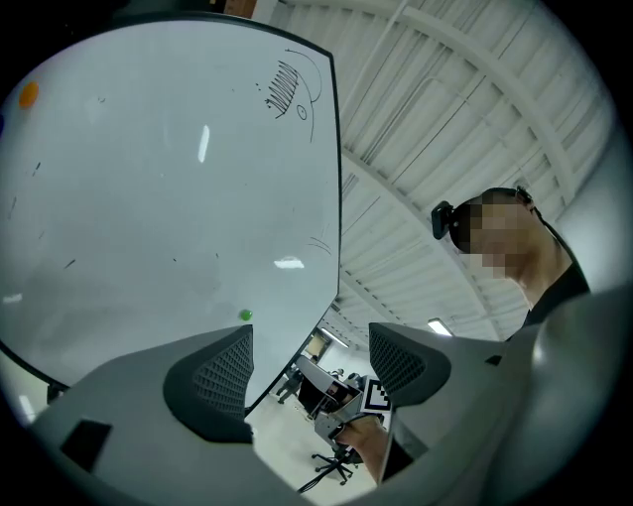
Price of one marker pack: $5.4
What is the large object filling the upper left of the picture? A whiteboard
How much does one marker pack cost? $5.4
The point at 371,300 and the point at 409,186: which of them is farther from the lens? point at 371,300
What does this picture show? A fisheye view past two gripper jaws shows a large board with a few marks on it, and a person wearing a head-mounted device off to one side.
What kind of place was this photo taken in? It was taken indoors, in a large workspace with a high white ribbed ceiling.
